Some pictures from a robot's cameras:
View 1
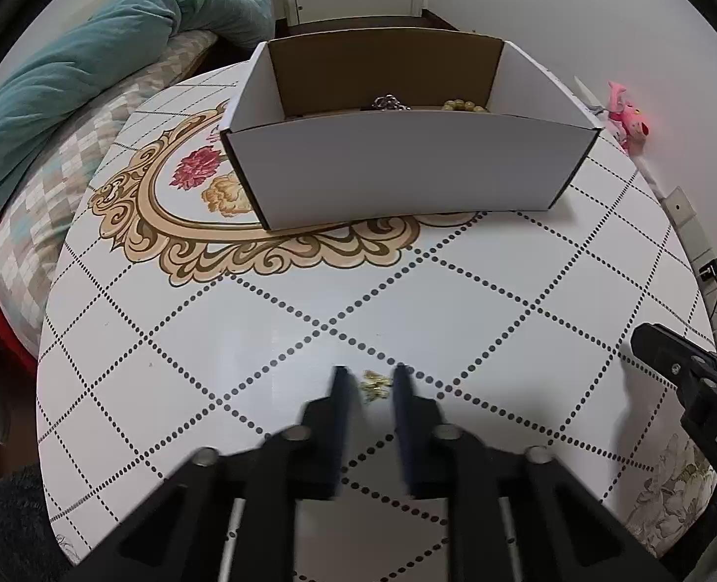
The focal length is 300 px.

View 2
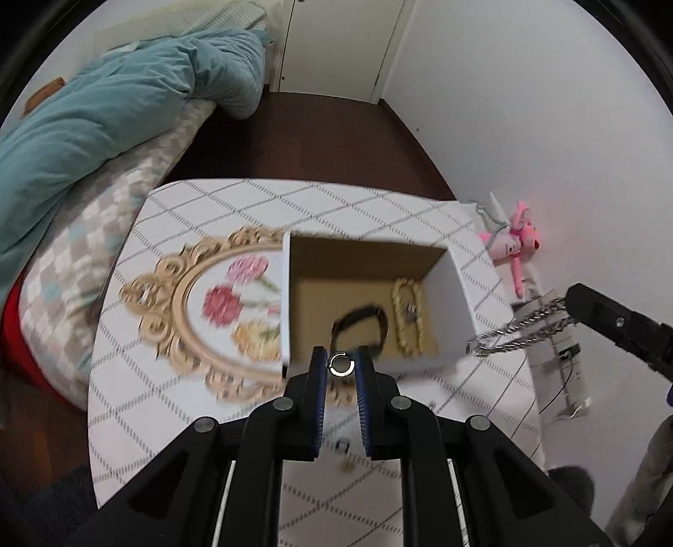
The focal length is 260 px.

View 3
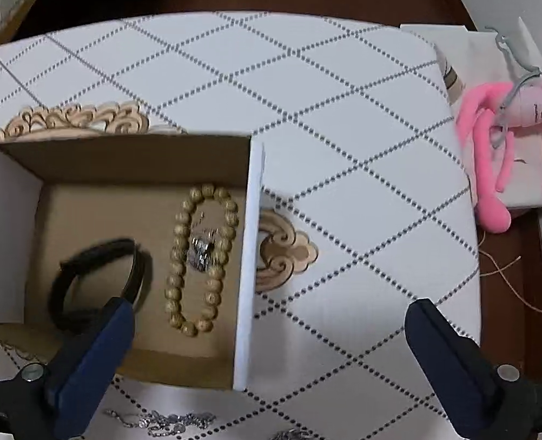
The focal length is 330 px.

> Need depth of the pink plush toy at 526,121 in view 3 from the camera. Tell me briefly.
Maybe 50.0 centimeters.
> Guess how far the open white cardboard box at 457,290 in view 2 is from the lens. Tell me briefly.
The open white cardboard box at 457,290 in view 2 sits about 25.5 centimeters away.
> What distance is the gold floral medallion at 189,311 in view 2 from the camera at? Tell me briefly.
Looks like 24.2 centimeters.
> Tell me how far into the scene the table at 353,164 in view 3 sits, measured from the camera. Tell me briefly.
About 23.7 centimeters.
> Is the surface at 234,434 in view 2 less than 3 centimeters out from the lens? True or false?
False.
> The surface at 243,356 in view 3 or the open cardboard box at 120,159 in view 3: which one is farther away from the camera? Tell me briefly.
Farther: the open cardboard box at 120,159 in view 3
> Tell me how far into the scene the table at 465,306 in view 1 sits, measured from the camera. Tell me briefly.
14.3 centimeters or so.
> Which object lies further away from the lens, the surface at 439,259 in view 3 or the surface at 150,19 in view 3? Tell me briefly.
I think the surface at 150,19 in view 3.
